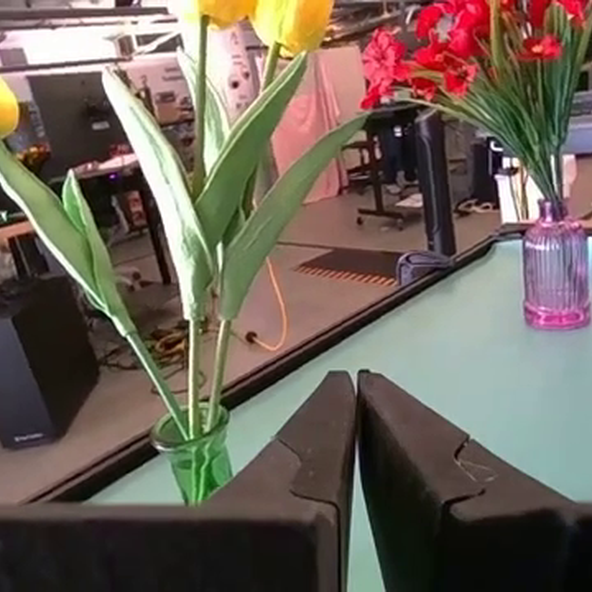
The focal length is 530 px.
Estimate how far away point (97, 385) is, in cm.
264.4
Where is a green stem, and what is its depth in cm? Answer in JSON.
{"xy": [224, 323], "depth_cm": 23.3}
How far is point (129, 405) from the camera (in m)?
2.395
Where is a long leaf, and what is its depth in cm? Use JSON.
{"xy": [249, 249], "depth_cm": 22.6}
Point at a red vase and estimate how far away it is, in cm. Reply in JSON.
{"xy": [556, 305], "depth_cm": 52.6}
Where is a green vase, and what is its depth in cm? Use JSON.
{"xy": [198, 457], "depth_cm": 23.3}
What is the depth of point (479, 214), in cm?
390.9
